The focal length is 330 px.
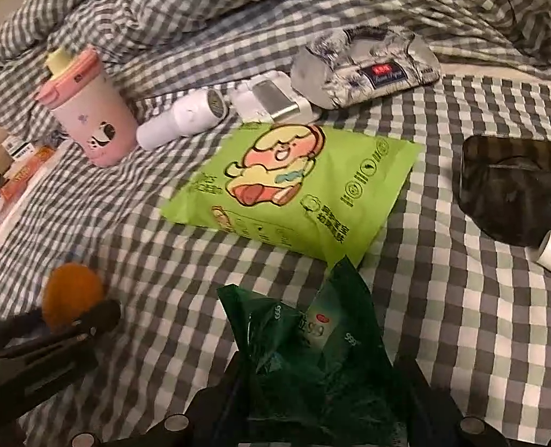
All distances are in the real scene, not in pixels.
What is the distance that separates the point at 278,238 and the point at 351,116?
14.1 centimetres

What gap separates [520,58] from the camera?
25.2cm

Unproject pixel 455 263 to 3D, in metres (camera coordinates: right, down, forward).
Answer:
(0.092, 0.018, 0.152)

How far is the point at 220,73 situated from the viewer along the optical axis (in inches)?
14.19

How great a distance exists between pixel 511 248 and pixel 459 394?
8.8 centimetres

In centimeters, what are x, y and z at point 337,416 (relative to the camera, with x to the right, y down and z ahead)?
(2.0, 6.4, 9.6)

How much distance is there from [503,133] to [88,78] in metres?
0.401

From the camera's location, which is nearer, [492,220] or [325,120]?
[492,220]

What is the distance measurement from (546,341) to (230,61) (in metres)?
0.383

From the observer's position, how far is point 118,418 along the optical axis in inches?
6.17

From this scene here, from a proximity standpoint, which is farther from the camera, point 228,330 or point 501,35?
point 501,35

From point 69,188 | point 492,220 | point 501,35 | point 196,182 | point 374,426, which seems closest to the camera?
point 374,426

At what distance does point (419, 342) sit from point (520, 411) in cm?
6.0

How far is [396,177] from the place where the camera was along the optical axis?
0.591ft

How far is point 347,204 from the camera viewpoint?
170mm

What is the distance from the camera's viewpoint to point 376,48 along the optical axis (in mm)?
255

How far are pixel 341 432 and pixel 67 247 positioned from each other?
29.7 cm

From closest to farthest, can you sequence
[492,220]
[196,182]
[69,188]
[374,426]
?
[374,426] → [492,220] → [196,182] → [69,188]

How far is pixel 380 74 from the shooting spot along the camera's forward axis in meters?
0.239

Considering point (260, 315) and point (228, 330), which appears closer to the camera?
point (260, 315)

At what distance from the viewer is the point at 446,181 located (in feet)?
0.624

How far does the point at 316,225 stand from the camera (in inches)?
6.39

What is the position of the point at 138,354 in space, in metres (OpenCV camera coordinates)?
(-0.088, 0.076, 0.181)
